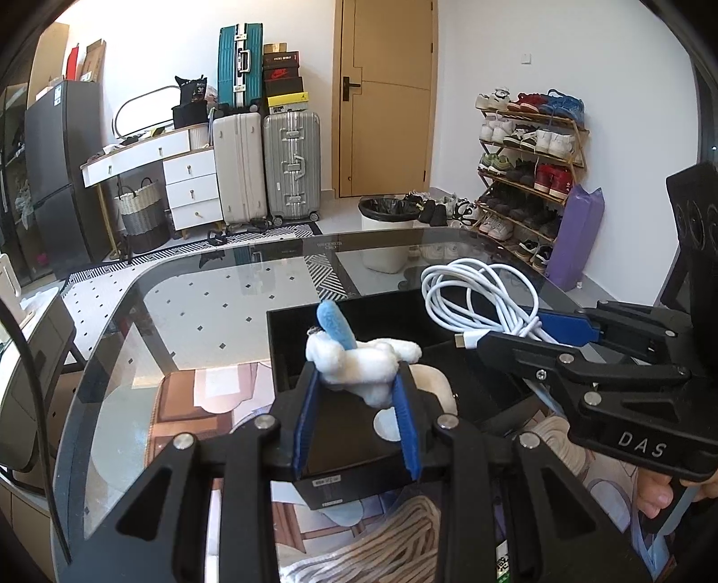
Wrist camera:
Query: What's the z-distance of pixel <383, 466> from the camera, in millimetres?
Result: 111 millimetres
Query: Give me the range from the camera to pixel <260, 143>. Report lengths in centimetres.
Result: 137.8 centimetres
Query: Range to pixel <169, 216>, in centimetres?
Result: 153.1 centimetres
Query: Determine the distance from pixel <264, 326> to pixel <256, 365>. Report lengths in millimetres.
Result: 59 millimetres
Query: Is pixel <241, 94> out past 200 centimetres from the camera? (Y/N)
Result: N
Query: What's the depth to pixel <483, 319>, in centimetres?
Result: 14.5 centimetres
